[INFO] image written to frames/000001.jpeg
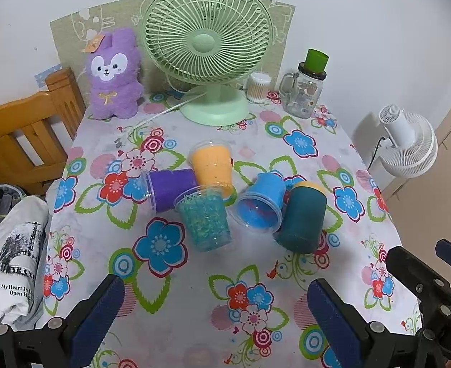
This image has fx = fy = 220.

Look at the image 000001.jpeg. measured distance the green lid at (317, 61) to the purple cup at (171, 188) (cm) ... 43.5
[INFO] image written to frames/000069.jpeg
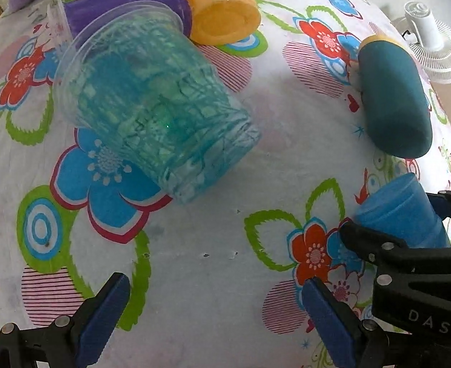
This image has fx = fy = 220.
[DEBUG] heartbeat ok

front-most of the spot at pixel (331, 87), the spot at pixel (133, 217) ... spot at pixel (133, 217)
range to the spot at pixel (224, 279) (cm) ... 11.8
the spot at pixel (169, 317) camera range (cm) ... 10.8
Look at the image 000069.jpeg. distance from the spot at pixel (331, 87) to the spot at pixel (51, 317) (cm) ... 27.7
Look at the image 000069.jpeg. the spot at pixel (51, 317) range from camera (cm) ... 9.2
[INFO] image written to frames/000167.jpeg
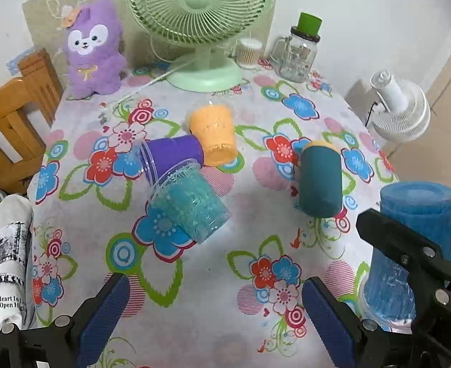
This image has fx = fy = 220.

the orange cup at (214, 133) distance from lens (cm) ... 29.6
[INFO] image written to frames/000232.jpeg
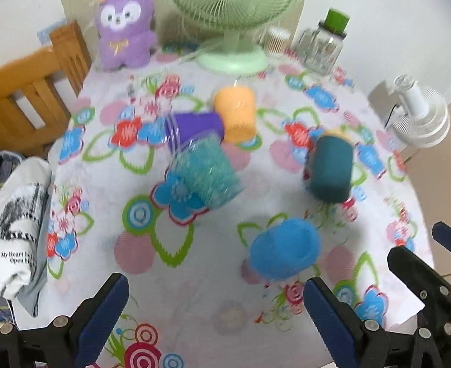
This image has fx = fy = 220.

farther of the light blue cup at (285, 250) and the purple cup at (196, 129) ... purple cup
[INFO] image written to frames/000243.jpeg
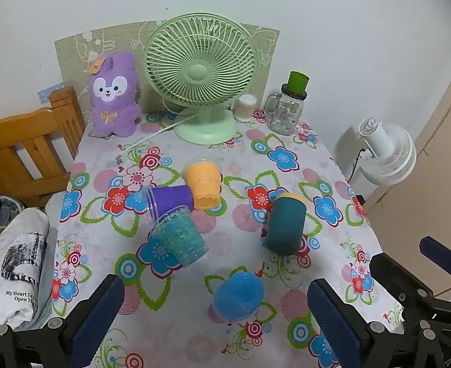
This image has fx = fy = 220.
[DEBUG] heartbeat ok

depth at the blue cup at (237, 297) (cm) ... 25.4
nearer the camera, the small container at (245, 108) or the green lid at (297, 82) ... green lid
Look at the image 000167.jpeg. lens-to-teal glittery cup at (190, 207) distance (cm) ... 23.2
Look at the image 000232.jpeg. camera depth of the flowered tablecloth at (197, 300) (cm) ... 23.9
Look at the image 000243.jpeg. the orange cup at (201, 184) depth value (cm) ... 39.7
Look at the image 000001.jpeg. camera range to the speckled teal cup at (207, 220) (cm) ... 29.1
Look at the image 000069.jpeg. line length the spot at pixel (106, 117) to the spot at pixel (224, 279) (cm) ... 10.3
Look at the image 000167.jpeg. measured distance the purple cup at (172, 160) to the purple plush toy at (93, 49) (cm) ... 32.4
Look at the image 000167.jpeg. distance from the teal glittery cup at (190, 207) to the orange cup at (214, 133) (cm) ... 11.6
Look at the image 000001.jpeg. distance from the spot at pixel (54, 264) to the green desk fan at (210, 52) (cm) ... 43.4
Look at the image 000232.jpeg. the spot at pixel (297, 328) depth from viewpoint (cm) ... 23.2
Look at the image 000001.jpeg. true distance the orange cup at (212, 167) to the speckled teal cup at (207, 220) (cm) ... 9.2
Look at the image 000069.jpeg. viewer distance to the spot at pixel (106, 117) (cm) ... 7.3
